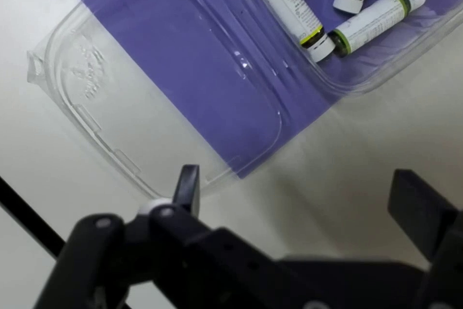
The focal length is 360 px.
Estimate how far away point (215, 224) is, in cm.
32.9
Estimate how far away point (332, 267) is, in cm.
9.4
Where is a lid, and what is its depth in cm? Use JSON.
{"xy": [153, 75], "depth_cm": 29.3}
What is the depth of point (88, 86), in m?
0.29
